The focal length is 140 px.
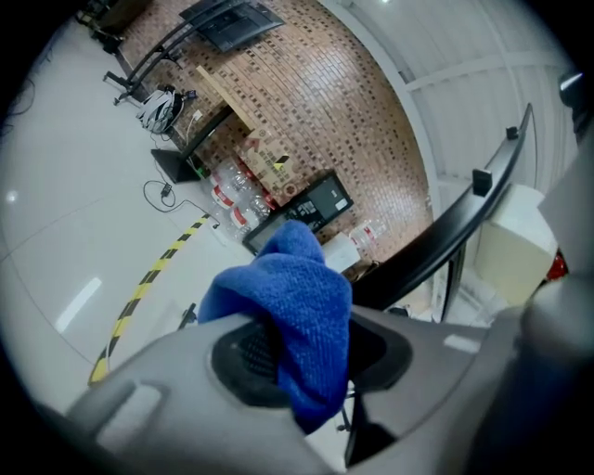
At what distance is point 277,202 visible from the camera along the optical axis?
44.83 inches

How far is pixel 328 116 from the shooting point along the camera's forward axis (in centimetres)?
118.8

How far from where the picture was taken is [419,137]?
1.388 m

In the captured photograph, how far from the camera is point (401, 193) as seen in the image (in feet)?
5.671

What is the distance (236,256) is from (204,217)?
1.317ft

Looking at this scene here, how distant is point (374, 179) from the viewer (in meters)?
1.579

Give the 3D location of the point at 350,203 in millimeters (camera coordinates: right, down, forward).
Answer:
(414, -316, 1230)

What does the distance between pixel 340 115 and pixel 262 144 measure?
0.962m

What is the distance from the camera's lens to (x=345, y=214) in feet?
5.707

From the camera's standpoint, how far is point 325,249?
65.40 inches

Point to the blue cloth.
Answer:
[292,278]

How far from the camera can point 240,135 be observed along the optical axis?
45.14 inches

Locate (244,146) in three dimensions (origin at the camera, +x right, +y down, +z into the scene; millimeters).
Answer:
(-447, -687, 893)

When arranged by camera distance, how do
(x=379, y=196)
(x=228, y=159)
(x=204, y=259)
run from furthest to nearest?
(x=379, y=196)
(x=228, y=159)
(x=204, y=259)

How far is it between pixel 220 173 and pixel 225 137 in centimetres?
45.6

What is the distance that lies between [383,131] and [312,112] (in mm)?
882

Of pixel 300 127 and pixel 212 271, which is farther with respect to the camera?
pixel 300 127

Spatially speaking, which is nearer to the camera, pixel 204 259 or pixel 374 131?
pixel 204 259
